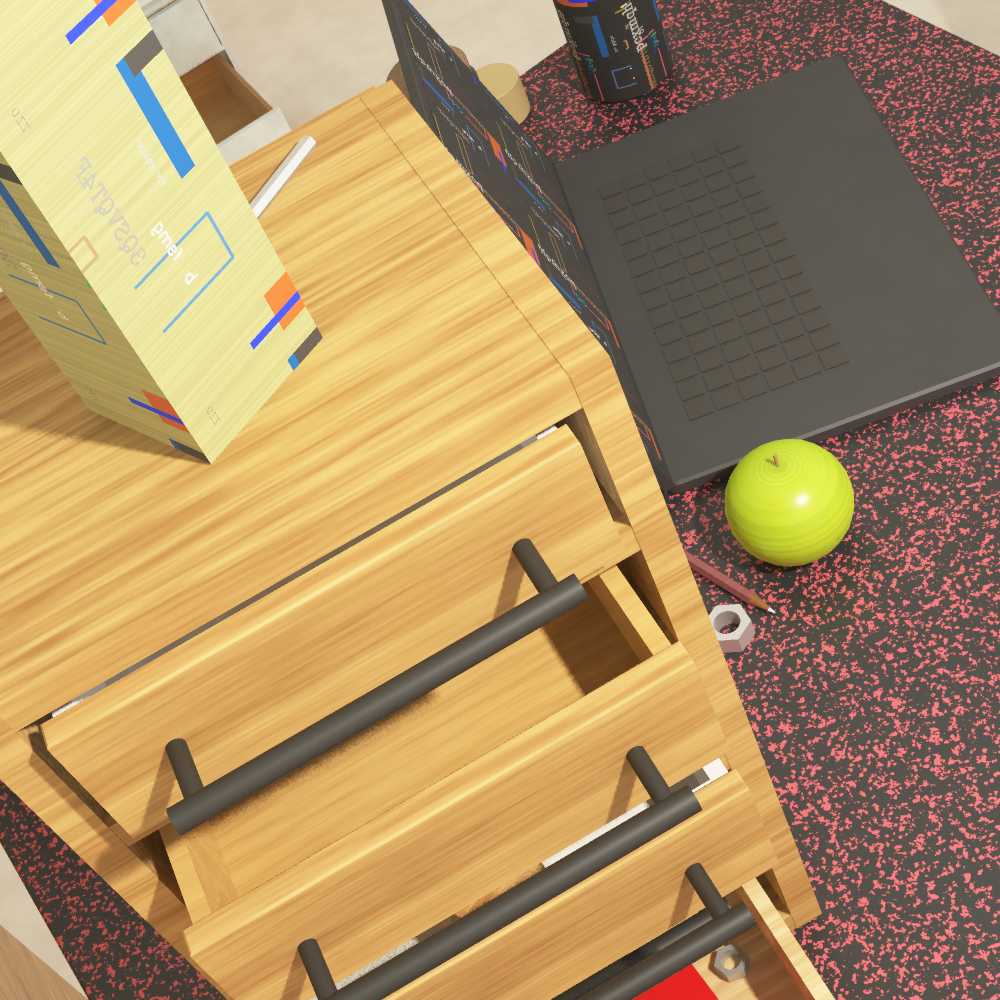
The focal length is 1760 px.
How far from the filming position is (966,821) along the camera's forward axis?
0.946 meters

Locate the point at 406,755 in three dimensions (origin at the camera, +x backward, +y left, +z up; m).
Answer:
(-0.743, 0.040, -0.108)

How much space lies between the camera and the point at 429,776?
0.733 metres

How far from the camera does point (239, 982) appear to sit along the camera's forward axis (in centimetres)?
66.0

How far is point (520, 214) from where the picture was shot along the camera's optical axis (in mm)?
1184

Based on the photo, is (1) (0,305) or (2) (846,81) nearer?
(1) (0,305)

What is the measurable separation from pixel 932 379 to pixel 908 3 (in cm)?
180.5

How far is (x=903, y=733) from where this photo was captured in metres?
0.990

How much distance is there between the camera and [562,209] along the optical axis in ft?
4.296

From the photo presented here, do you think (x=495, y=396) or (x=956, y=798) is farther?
(x=956, y=798)

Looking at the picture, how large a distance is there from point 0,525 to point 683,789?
0.895 ft

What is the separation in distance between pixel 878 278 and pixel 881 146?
13.5cm

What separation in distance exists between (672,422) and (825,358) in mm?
110

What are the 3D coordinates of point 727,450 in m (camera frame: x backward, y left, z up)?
(-1.143, -0.148, 0.032)

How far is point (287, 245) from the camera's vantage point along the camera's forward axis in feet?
2.325

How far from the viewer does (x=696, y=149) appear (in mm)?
1337

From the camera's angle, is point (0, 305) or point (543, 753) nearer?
point (543, 753)
